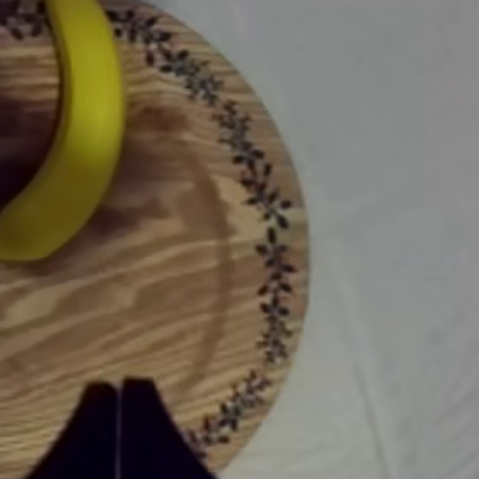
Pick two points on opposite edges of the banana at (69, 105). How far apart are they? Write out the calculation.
Real size ≈ 12.8 cm
Edge pixels: (15, 260), (103, 10)
Apparent size = √((103 − 15)² + (260 − 10)²) = 265 px
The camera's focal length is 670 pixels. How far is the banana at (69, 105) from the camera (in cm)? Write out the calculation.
Distance from the camera = focal length × real size ÷ apparent size = 670 × 12.8 ÷ 265 = 32.4 cm
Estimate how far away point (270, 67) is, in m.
0.37
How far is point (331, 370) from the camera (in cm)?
40.2
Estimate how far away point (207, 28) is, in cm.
35.5
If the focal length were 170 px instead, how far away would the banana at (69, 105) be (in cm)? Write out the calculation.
Distance from the camera = focal length × real size ÷ apparent size = 170 × 12.8 ÷ 265 = 8.2 cm
